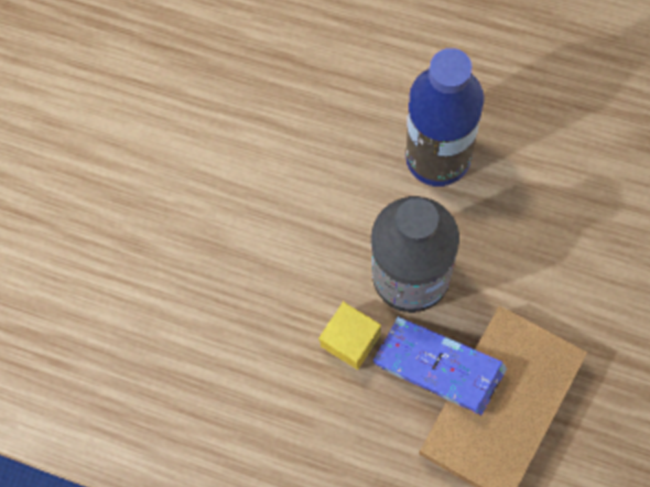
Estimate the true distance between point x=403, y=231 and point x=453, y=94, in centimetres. 11
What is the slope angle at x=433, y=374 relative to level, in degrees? 26
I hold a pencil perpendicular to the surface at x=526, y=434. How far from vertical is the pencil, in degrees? 0
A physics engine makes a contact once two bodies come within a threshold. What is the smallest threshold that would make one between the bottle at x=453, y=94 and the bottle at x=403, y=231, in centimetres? 5
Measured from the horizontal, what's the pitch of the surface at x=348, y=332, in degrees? 0
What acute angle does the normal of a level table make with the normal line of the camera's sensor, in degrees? 17
